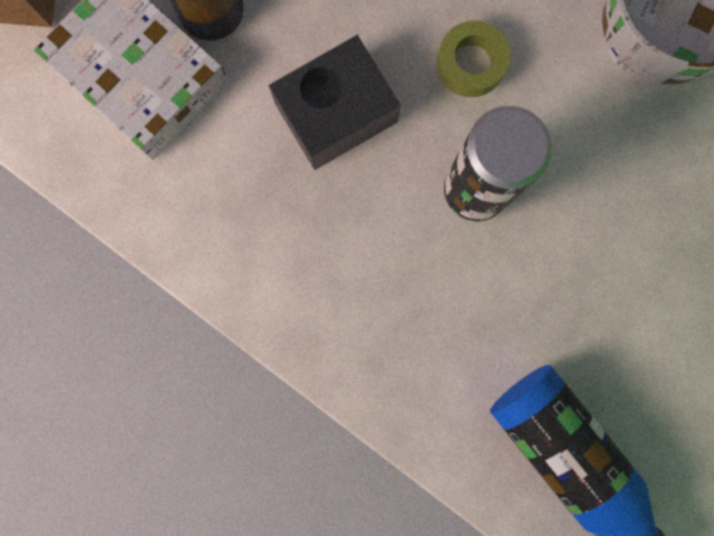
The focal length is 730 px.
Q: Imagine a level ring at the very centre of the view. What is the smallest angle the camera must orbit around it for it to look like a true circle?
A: 6 degrees
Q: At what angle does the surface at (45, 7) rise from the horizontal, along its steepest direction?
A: 90 degrees
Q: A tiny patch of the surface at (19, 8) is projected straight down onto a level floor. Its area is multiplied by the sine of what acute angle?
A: 0 degrees
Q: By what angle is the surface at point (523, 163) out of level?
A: 0 degrees
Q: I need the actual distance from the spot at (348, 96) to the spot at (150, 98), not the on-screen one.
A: 15.2 centimetres
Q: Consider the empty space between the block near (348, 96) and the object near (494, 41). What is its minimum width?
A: 4.8 centimetres
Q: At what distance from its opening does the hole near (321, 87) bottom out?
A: 1.8 centimetres
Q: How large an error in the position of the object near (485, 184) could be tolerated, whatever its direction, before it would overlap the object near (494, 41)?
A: 5.0 centimetres
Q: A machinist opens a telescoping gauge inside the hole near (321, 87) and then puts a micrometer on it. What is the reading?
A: 3.2 centimetres
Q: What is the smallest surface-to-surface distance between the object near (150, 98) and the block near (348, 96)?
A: 4.2 centimetres
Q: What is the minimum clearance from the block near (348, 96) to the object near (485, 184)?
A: 5.7 centimetres
